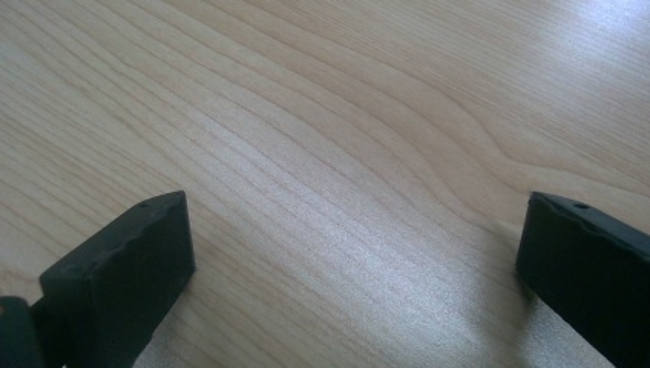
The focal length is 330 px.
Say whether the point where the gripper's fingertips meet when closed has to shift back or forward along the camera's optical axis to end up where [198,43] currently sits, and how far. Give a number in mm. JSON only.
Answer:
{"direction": "forward", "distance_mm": 24}

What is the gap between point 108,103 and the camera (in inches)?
4.83

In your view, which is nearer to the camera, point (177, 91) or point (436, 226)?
point (436, 226)

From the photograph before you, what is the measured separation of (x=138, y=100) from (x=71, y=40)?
48 mm

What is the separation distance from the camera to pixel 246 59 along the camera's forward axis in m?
0.132

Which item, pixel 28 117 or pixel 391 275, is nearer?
pixel 391 275

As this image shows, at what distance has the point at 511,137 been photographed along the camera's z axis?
4.55 inches

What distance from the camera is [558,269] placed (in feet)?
0.235

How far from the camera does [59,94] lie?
0.125 metres

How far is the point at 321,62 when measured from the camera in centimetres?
13.2

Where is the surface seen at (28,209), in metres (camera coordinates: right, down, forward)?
(-0.093, 0.008, 0.104)

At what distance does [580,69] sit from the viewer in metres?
0.129

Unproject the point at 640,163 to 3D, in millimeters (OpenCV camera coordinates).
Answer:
(105, -7, 111)

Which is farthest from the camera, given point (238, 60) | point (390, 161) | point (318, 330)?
point (238, 60)

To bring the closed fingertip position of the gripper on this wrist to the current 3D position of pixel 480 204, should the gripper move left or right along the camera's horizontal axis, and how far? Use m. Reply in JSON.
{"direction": "right", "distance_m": 0.040}

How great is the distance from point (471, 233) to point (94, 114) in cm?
13.6

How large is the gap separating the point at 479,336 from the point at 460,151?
5.8 cm

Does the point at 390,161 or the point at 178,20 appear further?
the point at 178,20

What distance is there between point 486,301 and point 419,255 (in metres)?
0.022

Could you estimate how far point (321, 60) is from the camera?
0.132m

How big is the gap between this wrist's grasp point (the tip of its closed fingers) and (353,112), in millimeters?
33

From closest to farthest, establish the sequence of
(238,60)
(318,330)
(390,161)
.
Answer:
(318,330)
(390,161)
(238,60)

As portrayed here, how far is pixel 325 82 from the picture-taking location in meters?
0.127

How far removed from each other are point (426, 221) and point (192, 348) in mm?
75

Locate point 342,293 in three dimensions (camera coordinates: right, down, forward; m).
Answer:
(0.005, 0.031, 0.093)

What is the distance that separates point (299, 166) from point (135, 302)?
0.062m

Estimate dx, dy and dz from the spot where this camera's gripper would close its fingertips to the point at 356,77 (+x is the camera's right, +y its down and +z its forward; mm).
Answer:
(3, -47, 16)
